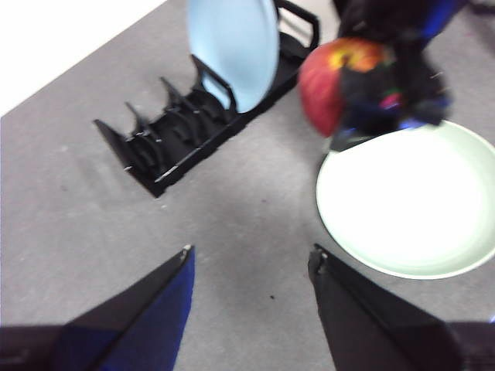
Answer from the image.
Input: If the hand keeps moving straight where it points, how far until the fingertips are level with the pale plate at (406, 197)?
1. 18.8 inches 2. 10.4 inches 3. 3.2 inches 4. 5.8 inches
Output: 2
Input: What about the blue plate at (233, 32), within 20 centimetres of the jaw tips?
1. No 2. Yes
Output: 1
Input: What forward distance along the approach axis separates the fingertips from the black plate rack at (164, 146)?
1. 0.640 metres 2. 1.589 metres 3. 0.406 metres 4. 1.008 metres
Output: 3
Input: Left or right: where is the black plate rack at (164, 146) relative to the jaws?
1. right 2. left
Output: 2
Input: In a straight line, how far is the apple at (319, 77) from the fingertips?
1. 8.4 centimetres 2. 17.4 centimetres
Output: 2
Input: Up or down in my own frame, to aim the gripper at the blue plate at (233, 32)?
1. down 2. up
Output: 2
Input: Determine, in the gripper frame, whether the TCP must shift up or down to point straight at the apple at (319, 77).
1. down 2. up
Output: 2
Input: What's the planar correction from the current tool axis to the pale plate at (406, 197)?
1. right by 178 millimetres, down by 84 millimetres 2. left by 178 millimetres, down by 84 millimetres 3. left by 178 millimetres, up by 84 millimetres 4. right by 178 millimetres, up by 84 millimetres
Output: 1
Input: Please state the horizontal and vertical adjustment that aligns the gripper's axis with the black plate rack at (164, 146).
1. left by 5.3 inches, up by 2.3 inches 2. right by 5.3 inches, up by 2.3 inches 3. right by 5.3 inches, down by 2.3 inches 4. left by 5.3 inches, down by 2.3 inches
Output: 4
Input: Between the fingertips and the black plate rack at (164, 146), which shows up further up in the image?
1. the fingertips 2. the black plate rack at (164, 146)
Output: 2
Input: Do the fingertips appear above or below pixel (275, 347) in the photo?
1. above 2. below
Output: 1
